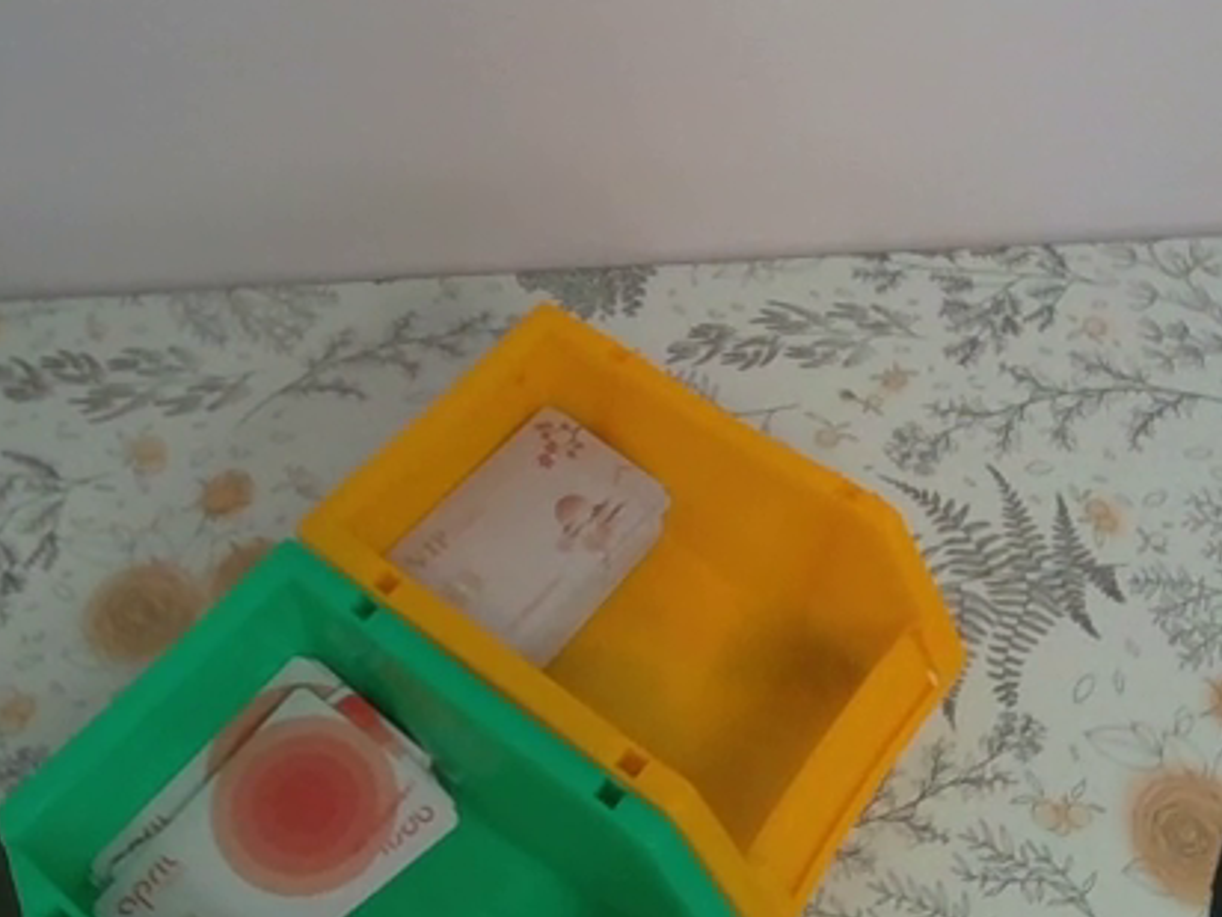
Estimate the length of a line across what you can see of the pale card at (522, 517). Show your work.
Real span ≈ 6.2 cm
Endpoints: (473, 473), (610, 595)
Span in pixels = √((610 − 473)² + (595 − 473)²) = 183 px
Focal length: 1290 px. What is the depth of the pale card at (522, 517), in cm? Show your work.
Distance = focal length × real span ÷ span in pixels = 1290 × 6.2 ÷ 183 = 43.7 cm
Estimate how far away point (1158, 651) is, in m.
0.46
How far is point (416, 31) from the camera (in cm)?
45.2
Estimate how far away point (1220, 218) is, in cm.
57.3
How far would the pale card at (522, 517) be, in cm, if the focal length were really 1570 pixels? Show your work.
Distance = focal length × real span ÷ span in pixels = 1570 × 6.2 ÷ 183 = 53.2 cm
